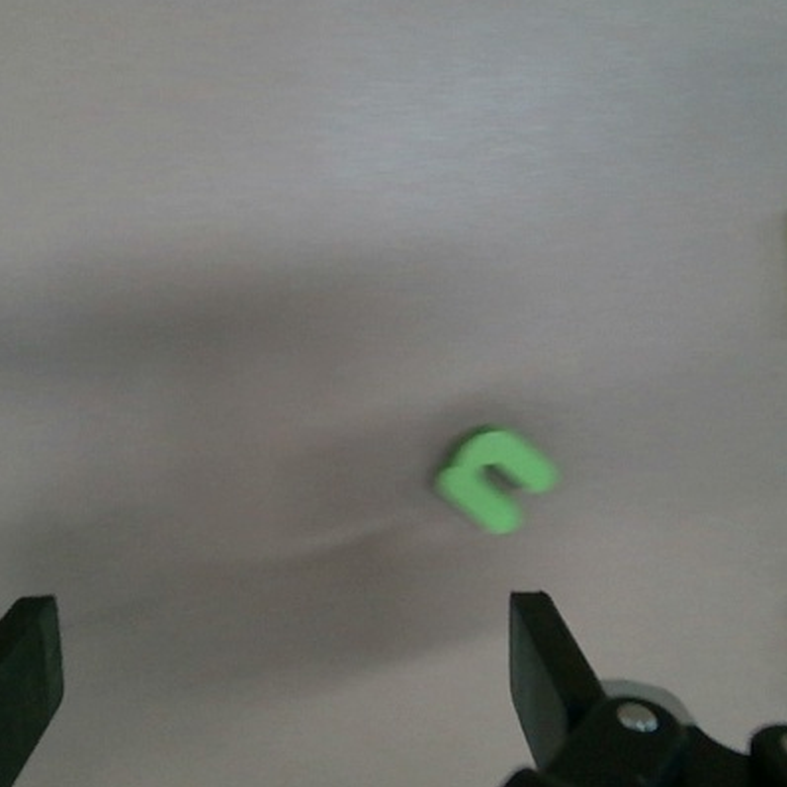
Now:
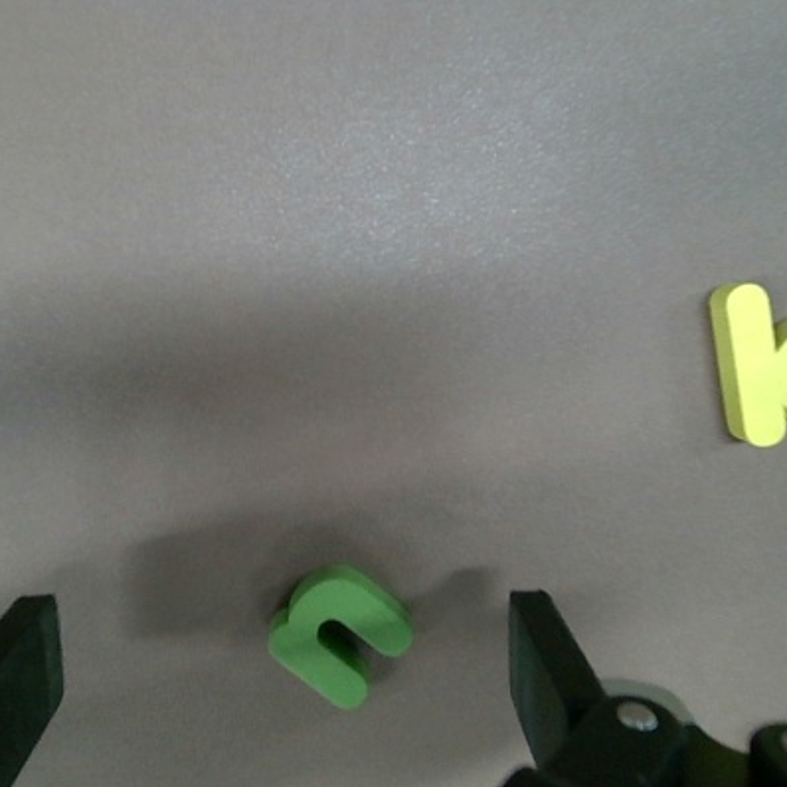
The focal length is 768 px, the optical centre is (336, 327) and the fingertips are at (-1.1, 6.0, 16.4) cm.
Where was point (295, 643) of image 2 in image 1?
[461, 480]
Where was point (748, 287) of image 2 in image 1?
out of view
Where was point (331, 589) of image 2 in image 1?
[489, 440]
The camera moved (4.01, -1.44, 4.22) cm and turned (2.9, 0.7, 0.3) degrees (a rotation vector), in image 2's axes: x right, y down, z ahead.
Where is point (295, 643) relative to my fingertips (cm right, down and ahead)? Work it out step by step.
Same point in image 1: (461, 480)
Lens distortion: small
With the camera's turn undone = (461, 480) rotated by (-2.9, -0.7, -0.3) degrees = (454, 520)
Parallax in x = 454 - 295 = 159 px
Pixels from centre = 454 - 336 = 118 px
Depth = (focal length × move right - pixels from centre × move ahead) / parallax = (768 × 4.01 - 118 × 4.22) / 159 = (3079.68 - 497.96) / 159 = 2581.72 / 159 = 16.2 cm
Right of the camera = (x - centre x) × depth / focal length = (295 - 336) × 16.2 / 768 = -0.9 cm
Down from the camera = (y - centre y) × depth / focal length = (643 - 327) × 16.2 / 768 = 6.7 cm
From the fingertips = (right, down, depth) - fingertips = (-0.9, 6.7, 16.2) - (-1.1, 6.0, 16.4) = (0.2, 0.7, -0.2) cm
Between the fingers? yes
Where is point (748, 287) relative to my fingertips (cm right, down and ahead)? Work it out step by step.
Same point in image 1: out of view, so can't triangulate
Depth ≈ 15.2 cm
Right of the camera = (x - centre x) × depth / focal length = (748 - 336) × 15.2 / 768 = 8.2 cm
Down from the camera = (y - centre y) × depth / focal length = (287 - 327) × 15.2 / 768 = -0.8 cm
From the fingertips = (right, down, depth) - fingertips = (8.2, -0.8, 15.2) - (-1.1, 6.0, 16.4) = (9.3, -6.8, -1.2) cm
Between the fingers? no
